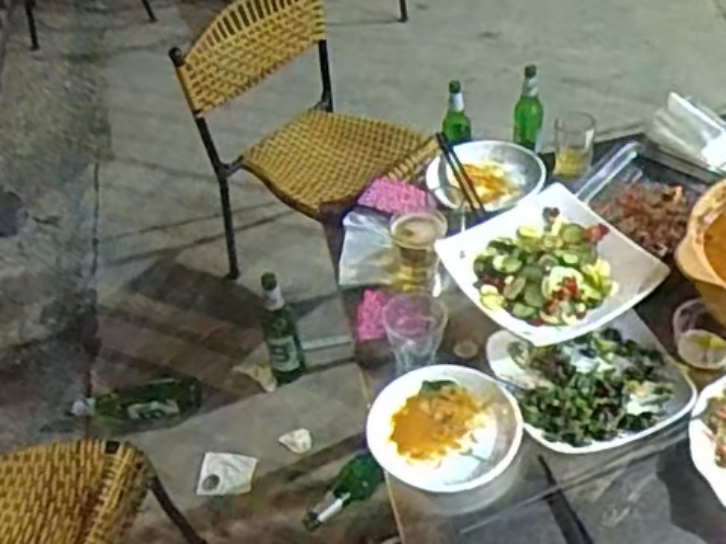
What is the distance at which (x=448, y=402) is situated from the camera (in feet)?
3.207

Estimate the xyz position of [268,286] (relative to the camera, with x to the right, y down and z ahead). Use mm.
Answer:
(-177, 27, 1653)

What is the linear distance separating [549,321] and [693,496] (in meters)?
0.238

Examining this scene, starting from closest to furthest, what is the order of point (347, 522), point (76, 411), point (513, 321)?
point (513, 321) → point (347, 522) → point (76, 411)

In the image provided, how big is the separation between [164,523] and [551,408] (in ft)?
2.695

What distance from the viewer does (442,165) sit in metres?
1.271

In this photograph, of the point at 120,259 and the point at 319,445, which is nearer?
the point at 319,445

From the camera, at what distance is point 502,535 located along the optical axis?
0.871 meters

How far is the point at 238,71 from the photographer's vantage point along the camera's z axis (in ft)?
5.622

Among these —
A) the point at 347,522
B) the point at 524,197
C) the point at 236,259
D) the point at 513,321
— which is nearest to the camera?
the point at 513,321

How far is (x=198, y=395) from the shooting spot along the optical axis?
5.698ft

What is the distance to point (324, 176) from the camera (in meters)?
1.765

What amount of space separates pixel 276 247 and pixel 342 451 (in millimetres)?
536

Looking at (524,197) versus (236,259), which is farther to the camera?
(236,259)

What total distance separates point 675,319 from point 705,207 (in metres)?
0.184

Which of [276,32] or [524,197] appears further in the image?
[276,32]

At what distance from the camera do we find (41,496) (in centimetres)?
125.9

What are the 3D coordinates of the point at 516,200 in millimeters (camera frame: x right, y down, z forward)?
(202, -95, 1167)

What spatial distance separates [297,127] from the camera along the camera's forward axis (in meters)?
1.796

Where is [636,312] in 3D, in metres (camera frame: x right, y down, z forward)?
(0.315, 0.046, 1.022)

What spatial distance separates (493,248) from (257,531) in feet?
2.389

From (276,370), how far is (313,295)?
25.0 centimetres

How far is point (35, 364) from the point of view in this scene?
6.039ft
